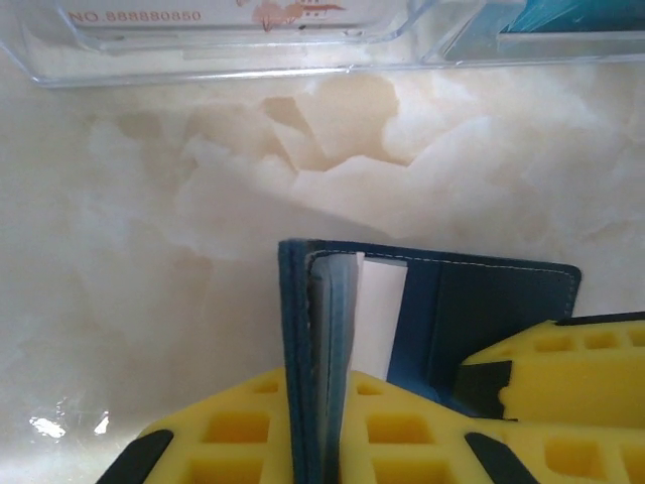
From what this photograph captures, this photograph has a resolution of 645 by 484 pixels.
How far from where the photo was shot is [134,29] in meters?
0.094

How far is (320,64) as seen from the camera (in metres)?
0.108

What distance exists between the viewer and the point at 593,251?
0.483 ft

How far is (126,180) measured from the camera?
0.319 feet

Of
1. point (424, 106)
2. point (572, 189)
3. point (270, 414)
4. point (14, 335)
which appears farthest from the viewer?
point (572, 189)

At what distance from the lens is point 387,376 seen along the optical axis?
0.399 feet

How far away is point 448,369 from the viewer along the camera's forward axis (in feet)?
0.419

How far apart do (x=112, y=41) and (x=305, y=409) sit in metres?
0.093

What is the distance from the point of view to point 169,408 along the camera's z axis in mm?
107

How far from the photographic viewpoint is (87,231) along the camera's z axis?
0.315ft

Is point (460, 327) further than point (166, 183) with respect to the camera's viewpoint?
Yes

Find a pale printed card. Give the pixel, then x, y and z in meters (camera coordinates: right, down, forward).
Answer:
[202,17], at (-0.028, -0.055, 0.095)

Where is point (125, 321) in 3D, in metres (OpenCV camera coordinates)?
(-0.049, 0.019, 0.101)

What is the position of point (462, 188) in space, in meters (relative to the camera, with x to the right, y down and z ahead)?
(0.047, -0.018, 0.126)

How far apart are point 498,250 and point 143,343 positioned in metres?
0.114

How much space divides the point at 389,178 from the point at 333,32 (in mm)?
43

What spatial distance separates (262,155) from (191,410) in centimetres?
6.5

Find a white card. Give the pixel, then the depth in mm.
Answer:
[381, 318], 120 mm

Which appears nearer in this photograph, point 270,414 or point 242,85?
point 270,414
